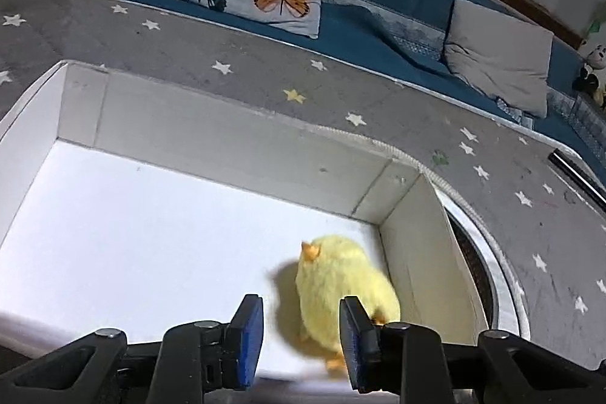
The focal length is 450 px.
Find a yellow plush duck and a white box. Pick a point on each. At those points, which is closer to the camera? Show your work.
Yellow plush duck: at (333, 264), depth ≈ 25.6 cm
White box: at (134, 204), depth ≈ 29.0 cm
Compare the depths: 25.6 < 29.0
Answer: yellow plush duck
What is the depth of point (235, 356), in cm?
10.7
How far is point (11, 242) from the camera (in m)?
0.227
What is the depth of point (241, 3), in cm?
141.1
